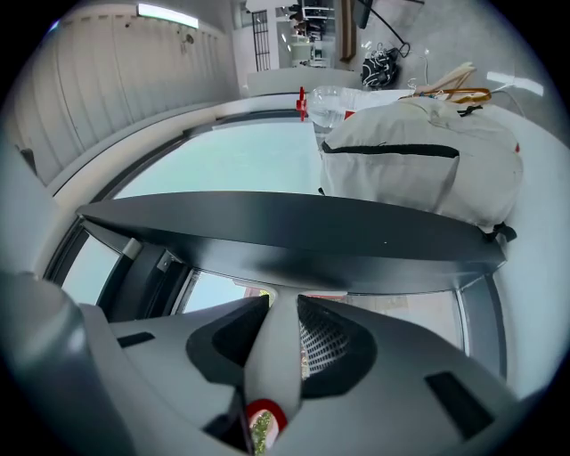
(1) Let me know the depth of the point at <272, 199>. [centimetres] Tell me briefly.
Solution: I'd estimate 14.7 cm.
(2) Let me know the depth of the point at <317, 151>. [centimetres] Tell me briefly.
Solution: I'd estimate 56.6 cm.
(3) Let me know the depth of the point at <388, 202>. [centimetres] Tell me briefly.
Solution: I'd estimate 17.0 cm.
(4) Let me know the depth of the point at <283, 199>. [centimetres] Tell me briefly.
Solution: I'd estimate 14.6 cm.
(5) Let me know the depth of the point at <322, 150>. [centimetres] Tell me briefly.
Solution: I'd estimate 22.3 cm.
